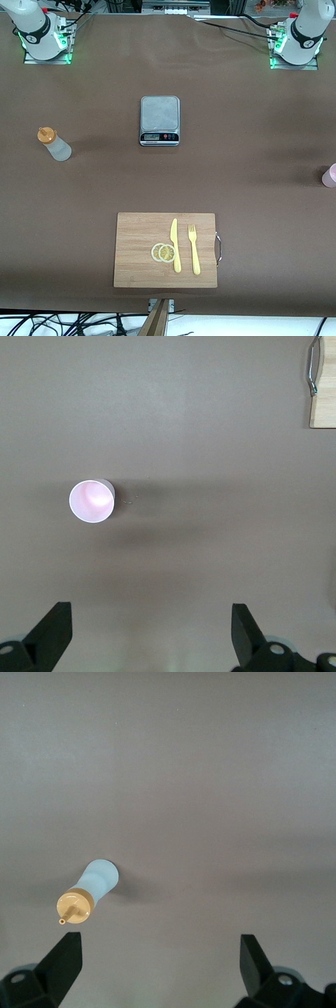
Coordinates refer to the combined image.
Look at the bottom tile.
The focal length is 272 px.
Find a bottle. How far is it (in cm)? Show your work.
Position in the image: (89, 893)
Opposite edges: (76, 884), (97, 902)
Span in pixels = sqrt((97 - 76)^2 + (902 - 884)^2) = 28 px
Physical span ≈ 4.5 cm
Distance from the camera = focal length * physical span / span in pixels = 272 * 4.5 / 28 = 43.7 cm
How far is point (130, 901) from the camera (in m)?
0.584
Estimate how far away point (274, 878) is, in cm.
57.1
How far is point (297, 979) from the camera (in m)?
0.106
